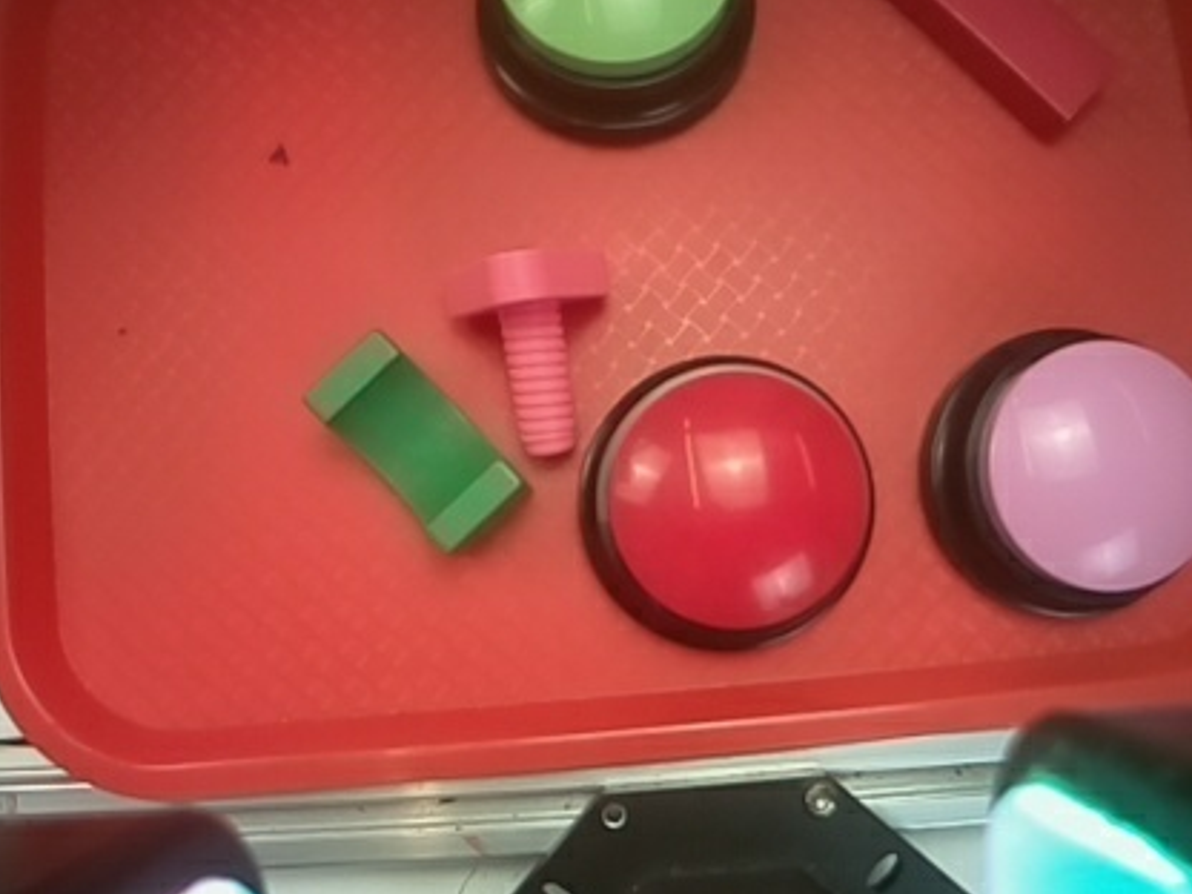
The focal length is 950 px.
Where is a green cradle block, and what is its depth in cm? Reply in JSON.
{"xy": [422, 436], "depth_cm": 28.6}
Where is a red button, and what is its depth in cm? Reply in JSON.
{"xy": [732, 502], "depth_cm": 26.0}
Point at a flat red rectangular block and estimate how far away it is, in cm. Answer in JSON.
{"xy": [975, 15], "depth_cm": 29.5}
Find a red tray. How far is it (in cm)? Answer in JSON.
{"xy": [147, 204], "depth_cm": 30.5}
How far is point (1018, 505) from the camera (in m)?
0.261
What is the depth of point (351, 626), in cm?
29.7
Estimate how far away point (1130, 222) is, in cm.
30.2
